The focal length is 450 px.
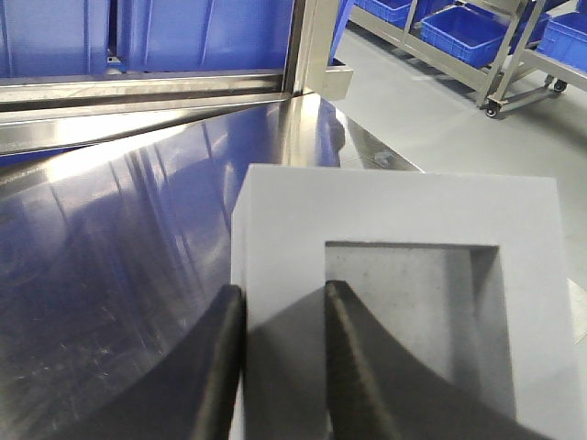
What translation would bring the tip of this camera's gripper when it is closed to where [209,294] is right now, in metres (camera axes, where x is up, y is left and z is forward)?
(-0.064, 0.073, 0.332)

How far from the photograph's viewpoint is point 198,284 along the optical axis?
1.508 ft

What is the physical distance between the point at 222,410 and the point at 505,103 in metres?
2.75

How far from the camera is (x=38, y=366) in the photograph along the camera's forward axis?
0.38 meters

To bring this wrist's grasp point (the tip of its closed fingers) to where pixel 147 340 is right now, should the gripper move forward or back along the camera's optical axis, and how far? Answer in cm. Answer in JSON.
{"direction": "forward", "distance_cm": 28.5}

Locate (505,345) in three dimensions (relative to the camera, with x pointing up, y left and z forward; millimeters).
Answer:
(-40, -61, 125)

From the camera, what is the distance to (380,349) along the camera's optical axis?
0.286ft

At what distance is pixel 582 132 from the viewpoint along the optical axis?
8.223 ft

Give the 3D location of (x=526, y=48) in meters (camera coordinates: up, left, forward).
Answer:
(0.770, -1.232, 2.309)

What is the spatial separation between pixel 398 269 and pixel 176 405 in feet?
0.28

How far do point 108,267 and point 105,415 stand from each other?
0.43 metres

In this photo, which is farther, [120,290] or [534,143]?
[534,143]

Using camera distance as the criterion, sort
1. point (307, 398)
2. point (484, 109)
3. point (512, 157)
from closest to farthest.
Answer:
point (307, 398) → point (512, 157) → point (484, 109)

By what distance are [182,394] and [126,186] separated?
52.7 centimetres

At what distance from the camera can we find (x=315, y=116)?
0.75 m

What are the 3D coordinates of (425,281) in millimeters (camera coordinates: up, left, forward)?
(-24, -42, 136)

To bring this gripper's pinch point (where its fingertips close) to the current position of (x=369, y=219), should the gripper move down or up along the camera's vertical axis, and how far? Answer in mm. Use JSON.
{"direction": "up", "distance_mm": 25}

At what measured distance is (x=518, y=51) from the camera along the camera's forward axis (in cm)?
231.3

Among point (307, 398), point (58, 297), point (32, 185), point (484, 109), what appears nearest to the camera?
point (307, 398)

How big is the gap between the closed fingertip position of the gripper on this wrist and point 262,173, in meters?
0.04

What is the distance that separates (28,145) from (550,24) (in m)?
2.40

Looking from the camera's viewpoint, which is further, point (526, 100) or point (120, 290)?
point (526, 100)

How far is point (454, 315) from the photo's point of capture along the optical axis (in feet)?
0.44

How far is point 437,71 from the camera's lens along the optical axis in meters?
2.93

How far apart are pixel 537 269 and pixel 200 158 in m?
0.54

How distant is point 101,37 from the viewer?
651mm
